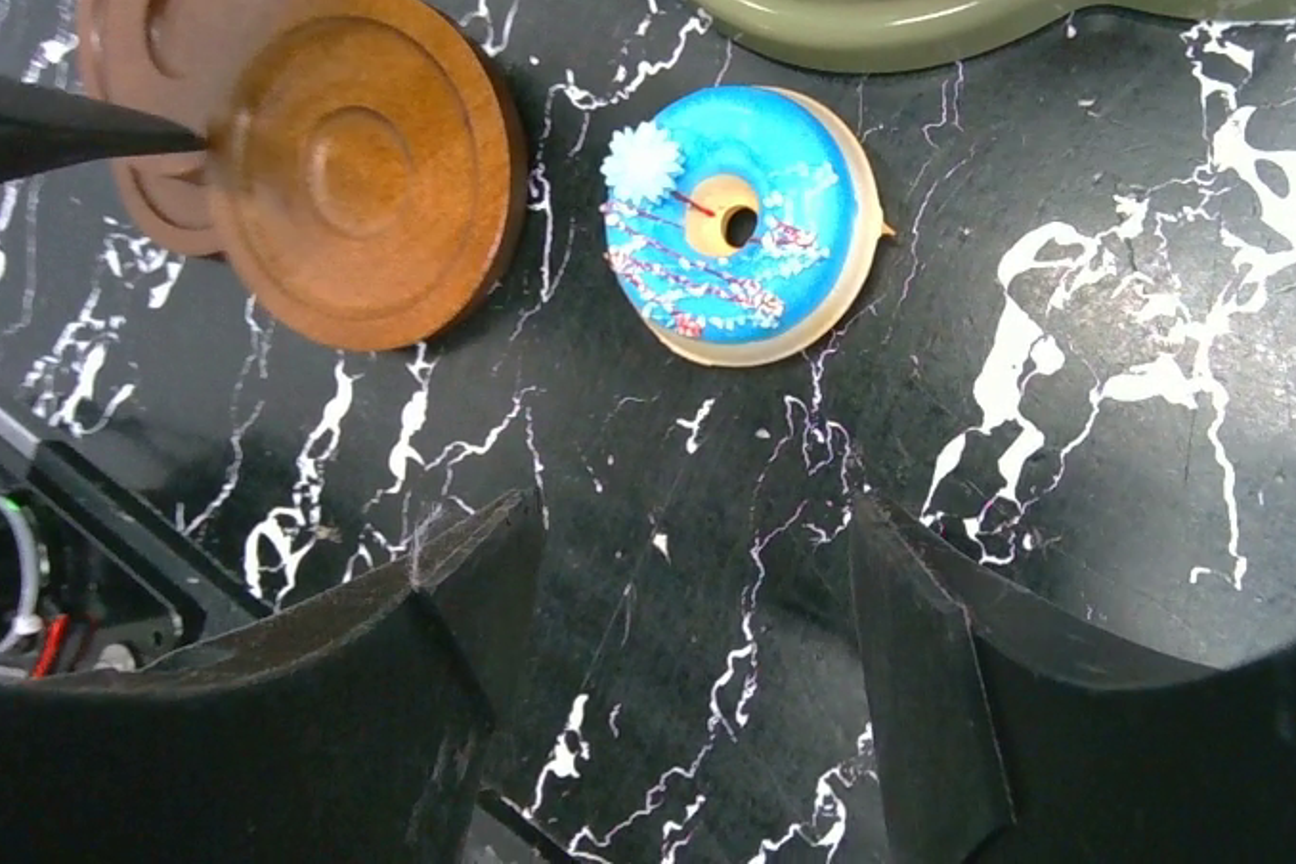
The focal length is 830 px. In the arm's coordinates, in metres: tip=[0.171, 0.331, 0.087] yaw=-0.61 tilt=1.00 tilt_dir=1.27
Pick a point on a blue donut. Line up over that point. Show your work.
Blue donut: pixel (734, 299)
Where the gripper would land: (818, 496)
Offset right in the image ≈ -0.008 m
Offset up in the image ≈ 0.046 m
Image right, in the arm's axes = (cos(yaw), sin(yaw)) = (cos(-0.61), sin(-0.61)) = (0.820, -0.573)
Image up, in the arm's axes = (-sin(yaw), cos(yaw)) = (0.573, 0.820)
Move = offset right · image right + offset up · image up = -0.008 · (0.820, -0.573) + 0.046 · (0.573, 0.820) = (0.020, 0.042) m
New position = tip + move = (0.171, 0.331) + (0.020, 0.042) = (0.191, 0.373) m
Length of the move = √(0.020² + 0.042²) = 0.047 m
Lined up before moving (within 0.02 m)? 0.047 ≥ 0.02, so no
